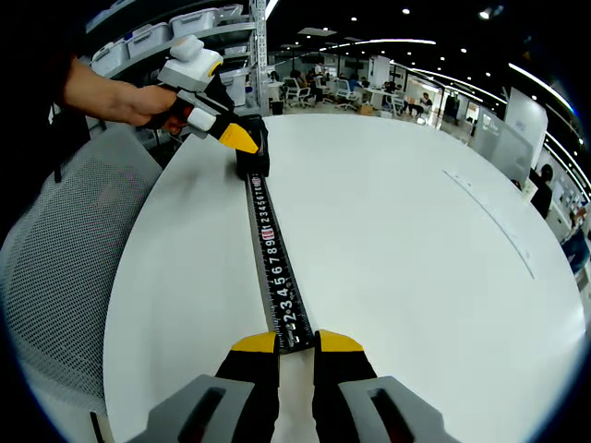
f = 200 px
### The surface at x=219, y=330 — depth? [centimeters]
12.5

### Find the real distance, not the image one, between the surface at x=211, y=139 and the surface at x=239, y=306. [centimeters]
43.2

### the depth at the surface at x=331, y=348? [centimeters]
8.4

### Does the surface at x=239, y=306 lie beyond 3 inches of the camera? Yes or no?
Yes

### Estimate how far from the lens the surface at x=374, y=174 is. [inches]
11.0

